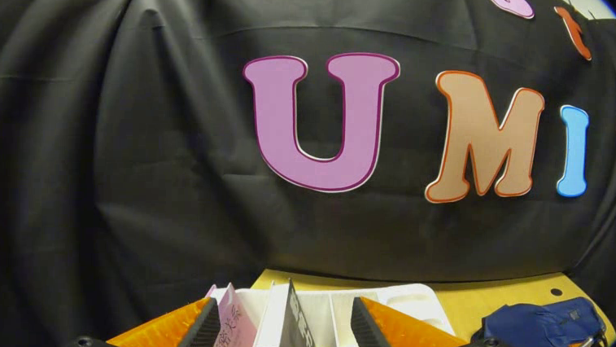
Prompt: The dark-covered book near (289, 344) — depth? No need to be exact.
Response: 9 in, roughly.

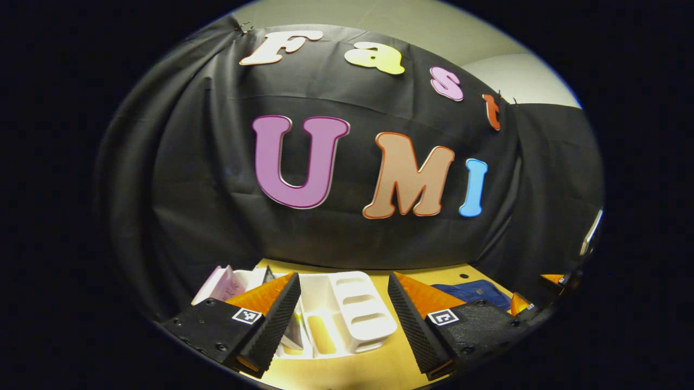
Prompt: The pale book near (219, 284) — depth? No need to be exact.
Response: 8 in, roughly.

